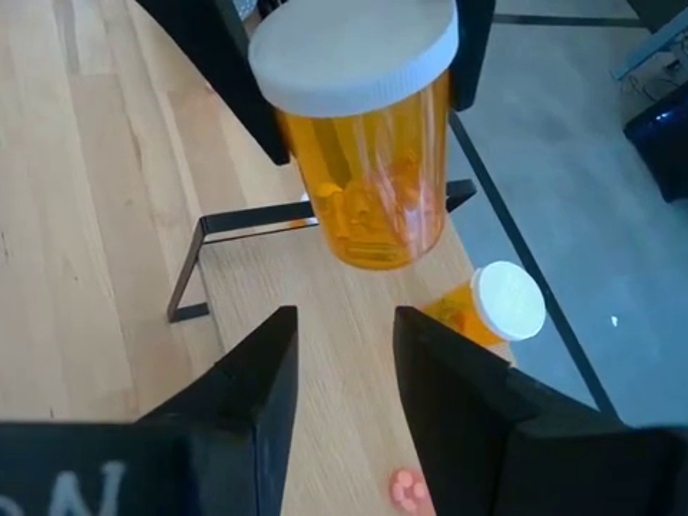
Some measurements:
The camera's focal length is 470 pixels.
Input: Say the depth of the point at (x=331, y=148). Use centimeters. Digits only.
Output: 10.8
Input: Using depth, how far is the orange bottle near (x=367, y=144) from the point at (x=78, y=125) (centimeters)? Digits only.
Output: 42.0
Input: Quick one: depth of the orange bottle near (x=367, y=144) (centimeters)? Digits only.
Output: 10.6
Input: Between the point at (x=366, y=426) and the point at (x=566, y=261), which is further from where the shot was taken?
Output: point at (x=566, y=261)
Input: Along the optical axis, what's the offset from the point at (x=211, y=194) to the point at (x=559, y=264) (centimeters)? Digits only.
Output: 142.4
Input: What distance separates the point at (x=78, y=125) from the camera (centimeters)? Digits only.
Output: 41.9
